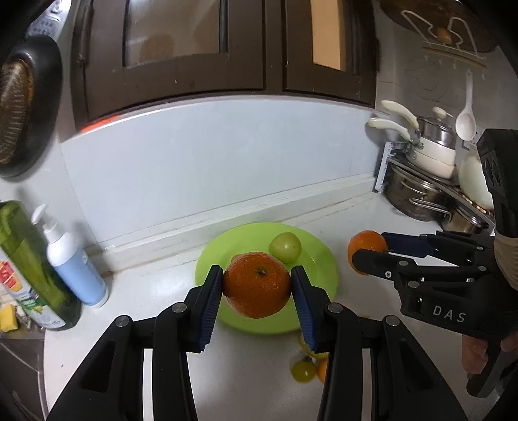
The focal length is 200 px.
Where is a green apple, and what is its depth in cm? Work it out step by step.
Position in the image: (285, 247)
Endpoints: (274, 238), (299, 255)
Apparent size = √((299 - 274)² + (255 - 238)²) = 30 px
Physical size ≈ 4.8 cm
Depth = focal length × physical size / apparent size = 200 × 4.8 / 30 = 32.0 cm
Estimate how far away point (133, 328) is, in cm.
6.4
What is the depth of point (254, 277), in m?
0.106
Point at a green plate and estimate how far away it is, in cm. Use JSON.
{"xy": [252, 237], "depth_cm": 35.9}
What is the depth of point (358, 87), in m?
0.412
